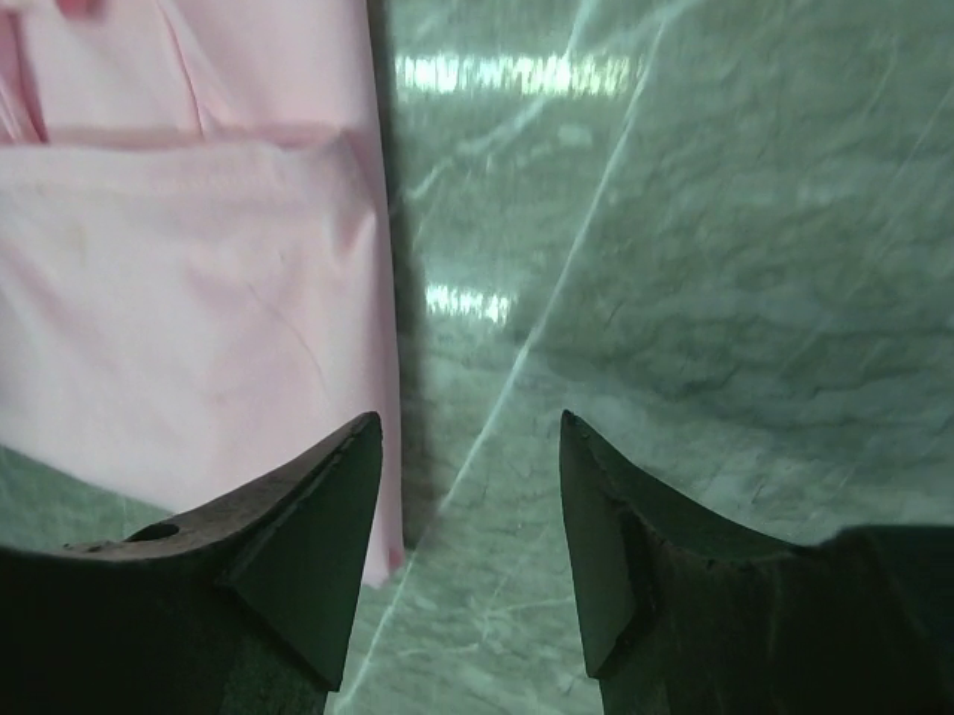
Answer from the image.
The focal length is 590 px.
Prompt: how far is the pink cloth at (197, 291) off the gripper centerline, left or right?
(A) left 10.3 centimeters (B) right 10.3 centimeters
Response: (A)

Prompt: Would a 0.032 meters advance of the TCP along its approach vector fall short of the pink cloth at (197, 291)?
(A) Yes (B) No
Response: (A)

